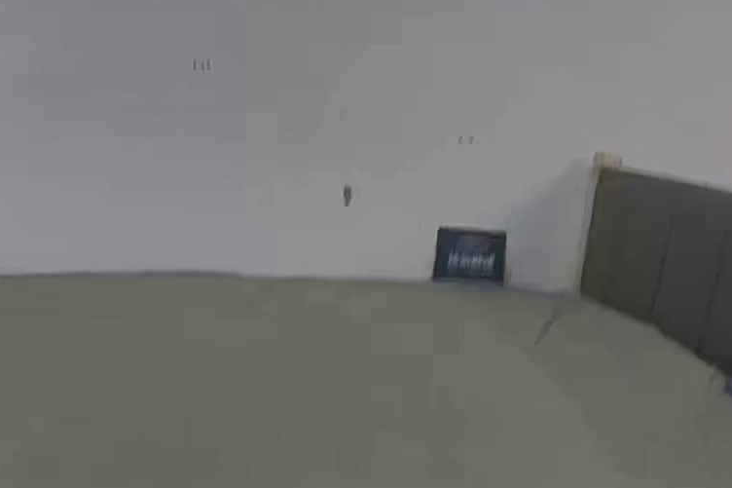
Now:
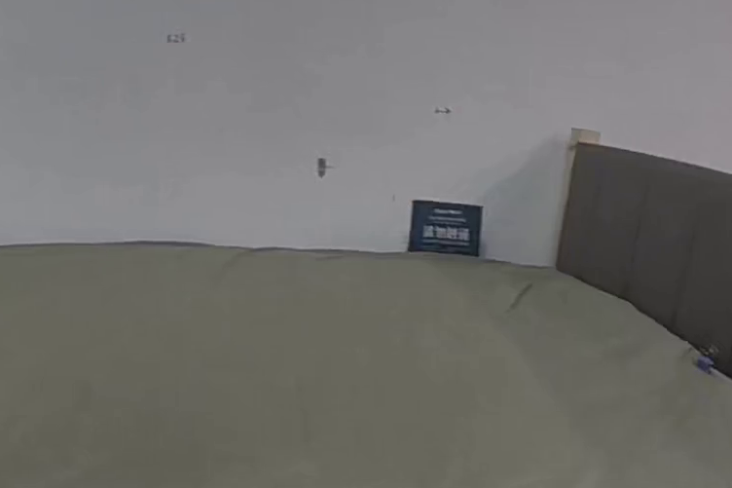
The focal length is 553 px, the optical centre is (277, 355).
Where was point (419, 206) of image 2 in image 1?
[444, 234]
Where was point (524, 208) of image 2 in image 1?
[548, 235]
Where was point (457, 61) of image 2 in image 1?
[479, 88]
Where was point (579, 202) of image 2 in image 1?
[603, 227]
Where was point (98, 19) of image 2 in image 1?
[122, 48]
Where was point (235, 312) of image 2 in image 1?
[263, 342]
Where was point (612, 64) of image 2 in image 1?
[632, 88]
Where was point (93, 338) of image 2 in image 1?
[122, 368]
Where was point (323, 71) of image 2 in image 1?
[346, 99]
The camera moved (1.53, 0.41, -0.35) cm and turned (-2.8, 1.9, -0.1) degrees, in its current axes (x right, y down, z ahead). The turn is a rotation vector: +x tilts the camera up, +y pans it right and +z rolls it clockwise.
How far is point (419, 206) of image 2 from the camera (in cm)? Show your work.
Same point in image 1: (444, 234)
Lens distortion: too large to triangulate
Depth by eye ≈ 125.7 cm
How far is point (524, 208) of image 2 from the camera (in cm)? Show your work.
Same point in image 1: (548, 235)
Lens distortion: too large to triangulate
Depth by eye ≈ 125.8 cm
